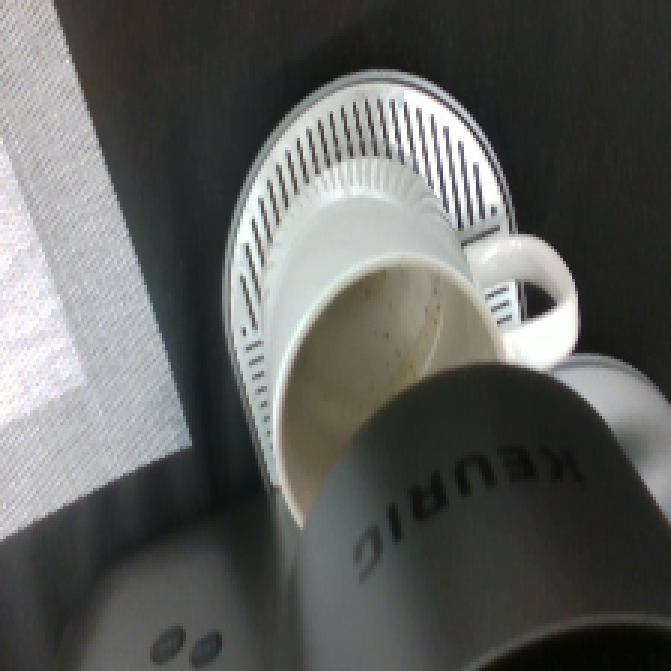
is the camera less than 600 mm away from the spot at pixel 205,477
(Y/N)
Y
For this image, determine the depth of the spot at pixel 28,588. [millimeters] Reply in plain English.
Its depth is about 416 mm.
Work out how far the spot at pixel 10,624 is from the camera's viewpoint. [millimeters] Reply in plain English.
Roughly 421 mm.
In this picture, how far from the camera is the spot at pixel 639,570 in millimeters? Reply in plain English.
I'd estimate 138 mm.
Which lies at the greater depth: the spot at pixel 648,540 or the spot at pixel 103,492? Reply in plain English.
Probably the spot at pixel 103,492.
What is the distance between the spot at pixel 103,492 and the spot at pixel 10,624, measured point to point in millimeters? Reply in plain English.
About 78 mm.
If I'm looking through this camera, how far away is the spot at pixel 220,381 in millimeters? Reply in plain English.
The depth is 394 mm.
